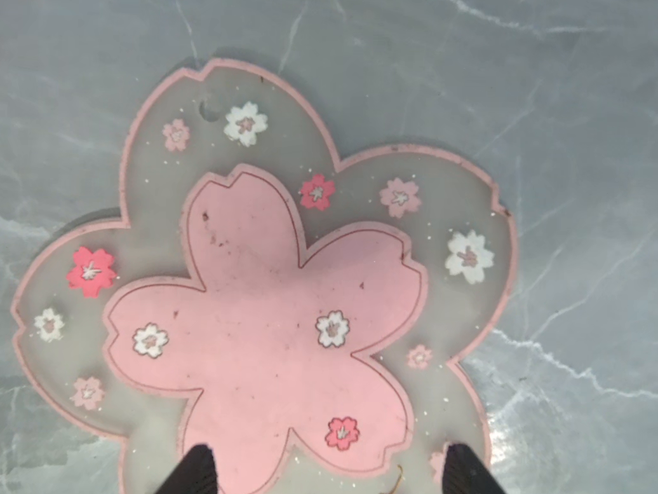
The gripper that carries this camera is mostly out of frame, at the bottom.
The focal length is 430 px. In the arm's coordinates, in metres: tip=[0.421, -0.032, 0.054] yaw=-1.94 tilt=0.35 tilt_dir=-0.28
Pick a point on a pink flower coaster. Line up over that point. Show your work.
Pink flower coaster: at (264, 320)
Where the gripper would land: (337, 379)
Error right in the picture ≈ -0.023 m
Error up in the picture ≈ 0.018 m
Picture right, in the arm's axes = (cos(yaw), sin(yaw)) = (cos(-1.94), sin(-1.94)) = (-0.361, -0.933)
Picture up, in the arm's axes = (-sin(yaw), cos(yaw)) = (0.933, -0.361)
Move = error right · picture right + error up · picture up = -0.023 · (-0.361, -0.933) + 0.018 · (0.933, -0.361) = (0.025, 0.015) m
Target = tip + move = (0.421, -0.032) + (0.025, 0.015) = (0.446, -0.017) m
Length of the move = √(0.025² + 0.015²) = 0.029 m
Lined up to begin with (within 0.02 m)? 0.029 ≥ 0.02, so no
